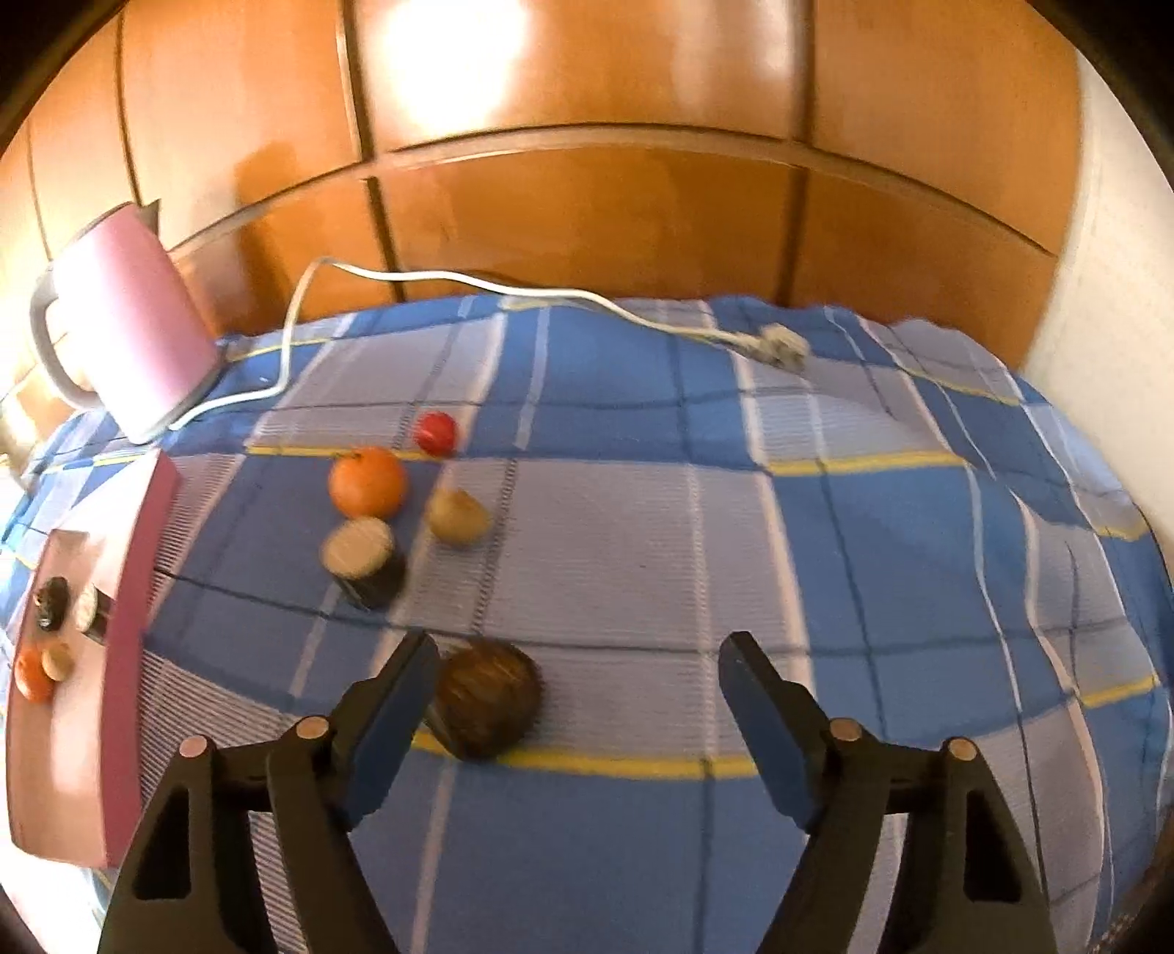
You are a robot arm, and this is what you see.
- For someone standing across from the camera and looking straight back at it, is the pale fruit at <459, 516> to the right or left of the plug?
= right
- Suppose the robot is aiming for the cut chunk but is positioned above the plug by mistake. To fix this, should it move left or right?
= left
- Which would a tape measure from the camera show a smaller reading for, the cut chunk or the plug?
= the cut chunk
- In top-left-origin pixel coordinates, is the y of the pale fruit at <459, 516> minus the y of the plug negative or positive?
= positive
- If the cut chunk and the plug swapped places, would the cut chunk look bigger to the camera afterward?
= no
